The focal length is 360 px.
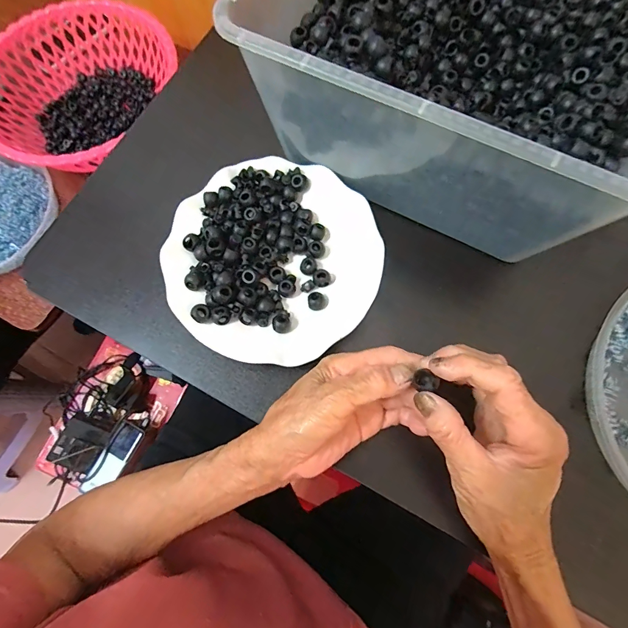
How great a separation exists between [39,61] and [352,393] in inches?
31.06

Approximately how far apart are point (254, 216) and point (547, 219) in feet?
0.740

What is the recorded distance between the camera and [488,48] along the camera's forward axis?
0.329 m

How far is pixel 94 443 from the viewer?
2.064 ft

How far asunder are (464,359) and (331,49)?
0.796 feet

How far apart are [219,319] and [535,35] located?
1.182 feet

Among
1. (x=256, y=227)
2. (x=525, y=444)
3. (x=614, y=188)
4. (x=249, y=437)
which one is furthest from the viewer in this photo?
(x=256, y=227)

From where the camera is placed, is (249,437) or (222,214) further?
(222,214)

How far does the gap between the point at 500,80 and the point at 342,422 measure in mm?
326

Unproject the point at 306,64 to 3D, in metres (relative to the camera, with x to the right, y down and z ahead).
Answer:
(-0.004, -0.147, 0.214)

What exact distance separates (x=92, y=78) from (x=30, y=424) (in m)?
0.886

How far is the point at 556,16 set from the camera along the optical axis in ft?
1.019

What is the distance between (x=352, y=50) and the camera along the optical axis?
0.256 meters

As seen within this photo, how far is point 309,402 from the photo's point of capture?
23.5cm

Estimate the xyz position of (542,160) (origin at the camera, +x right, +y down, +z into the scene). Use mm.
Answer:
(120, -81, 192)

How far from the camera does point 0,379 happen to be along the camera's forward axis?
776mm

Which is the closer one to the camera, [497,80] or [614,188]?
[614,188]

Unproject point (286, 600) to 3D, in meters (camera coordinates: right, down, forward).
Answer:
(-0.024, 0.253, 0.322)

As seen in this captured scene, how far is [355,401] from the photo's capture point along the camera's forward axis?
0.764 ft

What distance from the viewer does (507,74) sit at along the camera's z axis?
1.055 feet

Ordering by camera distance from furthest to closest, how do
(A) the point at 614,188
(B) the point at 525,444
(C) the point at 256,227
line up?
(C) the point at 256,227, (B) the point at 525,444, (A) the point at 614,188

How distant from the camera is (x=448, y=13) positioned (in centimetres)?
31.9

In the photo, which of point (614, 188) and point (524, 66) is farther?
point (524, 66)
